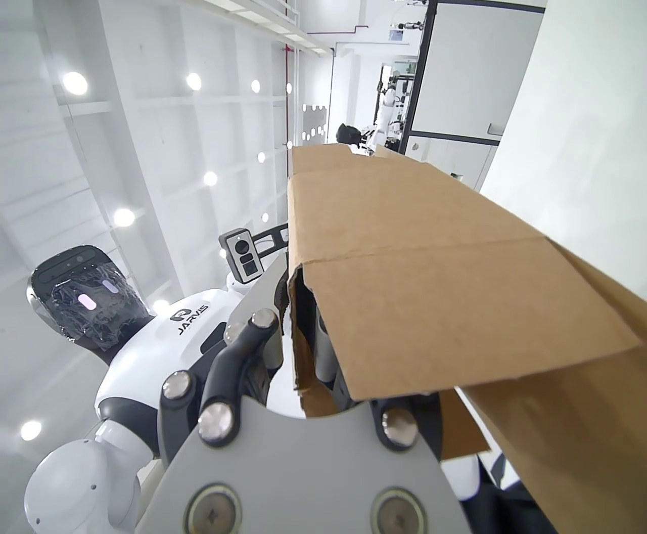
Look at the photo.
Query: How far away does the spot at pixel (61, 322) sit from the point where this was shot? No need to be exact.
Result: Its depth is about 40cm.
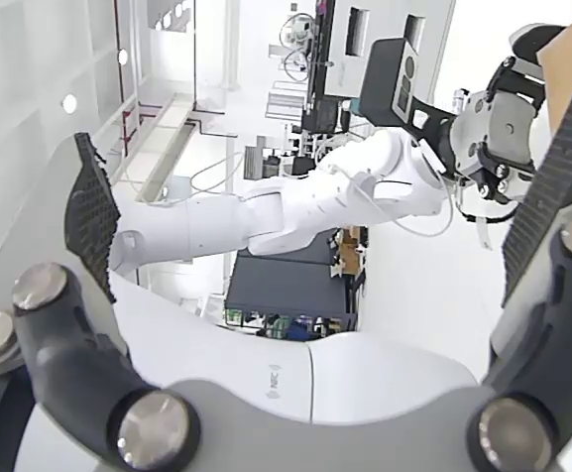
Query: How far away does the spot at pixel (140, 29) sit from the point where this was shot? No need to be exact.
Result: Its depth is about 693cm.
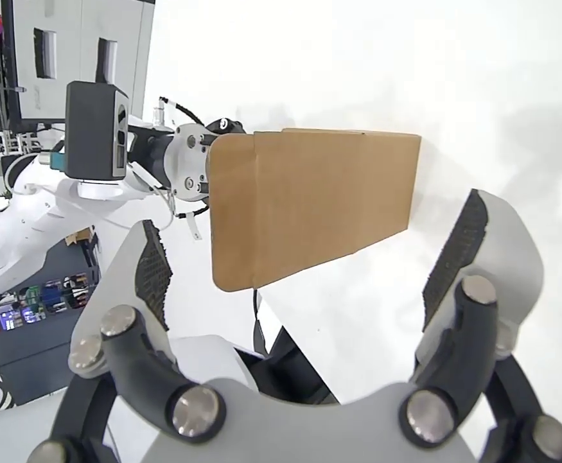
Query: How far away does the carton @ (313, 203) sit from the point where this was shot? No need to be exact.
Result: Its depth is about 18cm.
